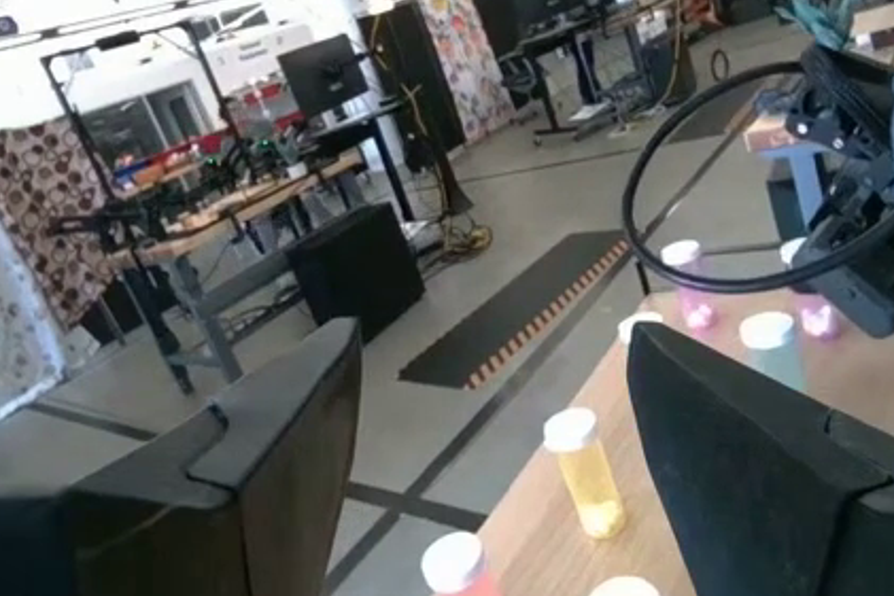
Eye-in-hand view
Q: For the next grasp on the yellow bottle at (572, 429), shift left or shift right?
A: right
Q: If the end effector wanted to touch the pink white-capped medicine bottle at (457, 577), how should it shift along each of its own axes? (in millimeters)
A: 6 mm to the left, 171 mm down and 117 mm forward
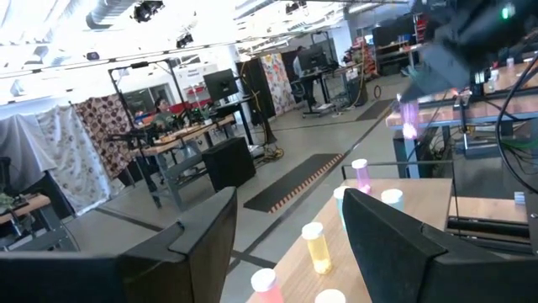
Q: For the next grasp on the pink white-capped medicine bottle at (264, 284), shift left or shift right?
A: left
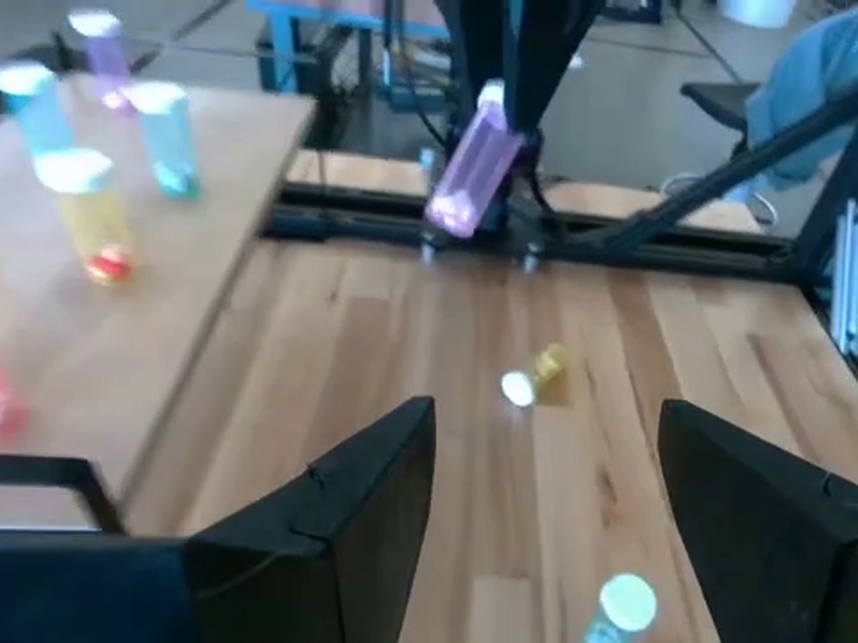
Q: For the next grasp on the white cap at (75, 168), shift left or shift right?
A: left
